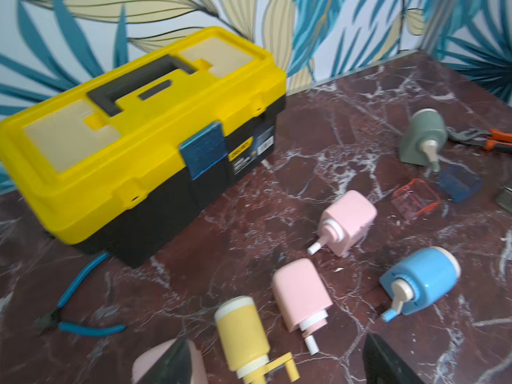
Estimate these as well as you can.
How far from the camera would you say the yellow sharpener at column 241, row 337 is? Approx. 25.1 cm.
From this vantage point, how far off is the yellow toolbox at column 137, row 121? Approx. 27.4 cm.
